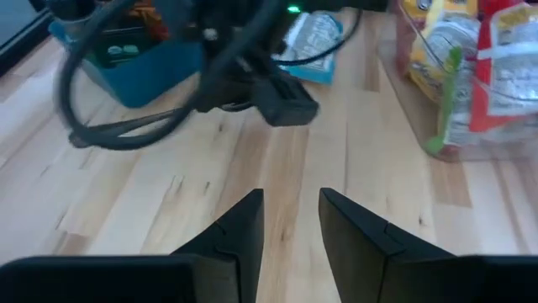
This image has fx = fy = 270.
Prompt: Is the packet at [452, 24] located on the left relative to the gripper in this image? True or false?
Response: False.

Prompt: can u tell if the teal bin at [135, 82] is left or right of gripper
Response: left

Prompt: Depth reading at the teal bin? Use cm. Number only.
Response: 30.4

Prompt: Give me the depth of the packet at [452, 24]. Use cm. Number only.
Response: 32.5

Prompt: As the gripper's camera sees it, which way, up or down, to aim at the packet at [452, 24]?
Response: up

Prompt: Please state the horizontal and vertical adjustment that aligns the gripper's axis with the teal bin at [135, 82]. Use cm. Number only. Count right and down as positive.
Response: (-16.3, -2.7)

